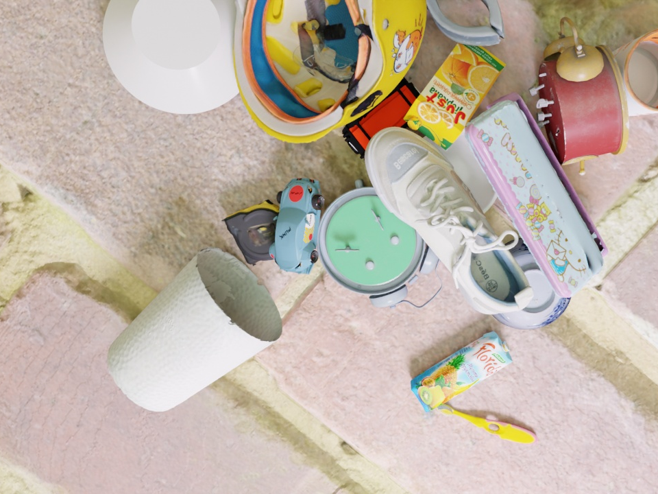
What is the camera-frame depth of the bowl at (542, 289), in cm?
74.6
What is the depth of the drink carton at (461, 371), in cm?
76.7
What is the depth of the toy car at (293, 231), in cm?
70.0
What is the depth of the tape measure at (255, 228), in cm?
74.7
